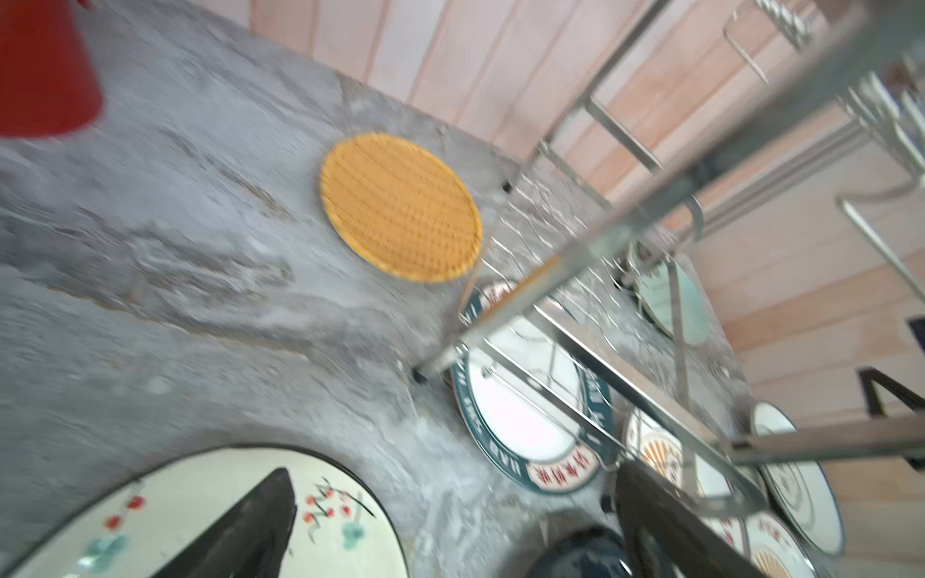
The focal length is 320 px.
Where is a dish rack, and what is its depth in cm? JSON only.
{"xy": [576, 266], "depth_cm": 14.7}
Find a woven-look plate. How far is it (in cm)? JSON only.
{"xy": [400, 205], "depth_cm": 36.0}
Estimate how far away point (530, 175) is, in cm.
53.6
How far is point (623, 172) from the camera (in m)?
0.63
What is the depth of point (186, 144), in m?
0.28
